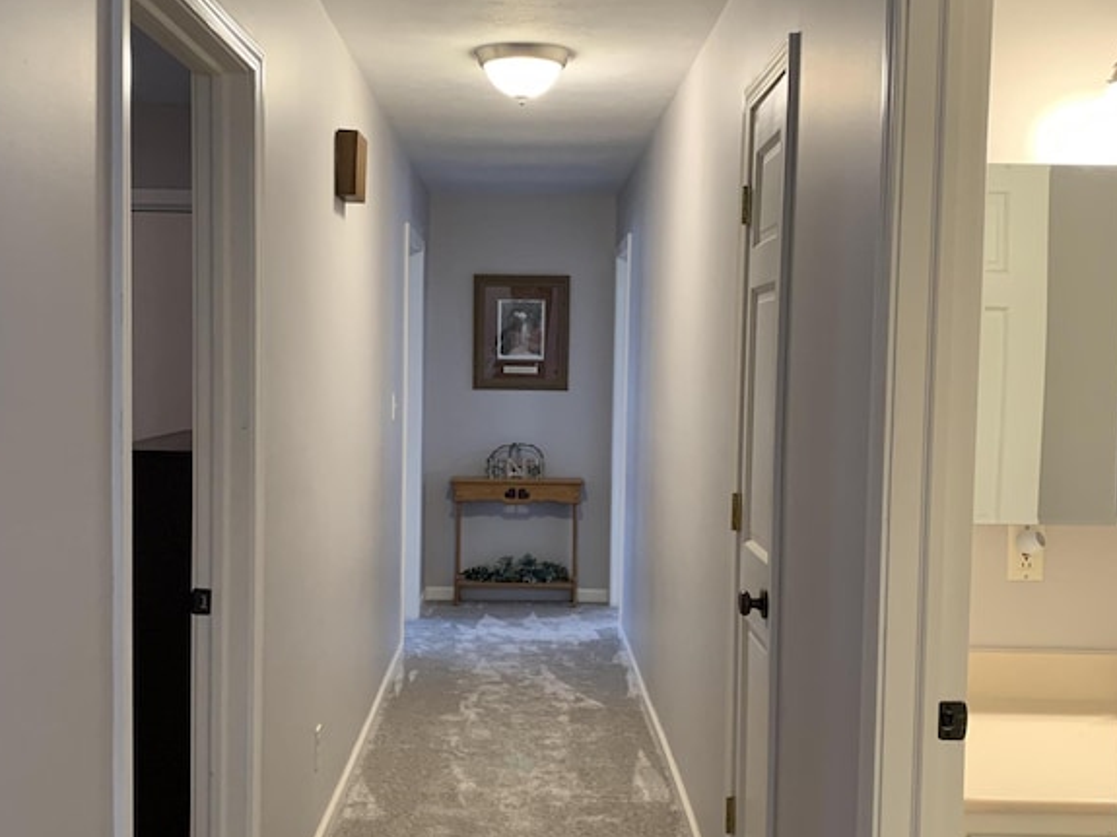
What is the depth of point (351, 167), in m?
3.649
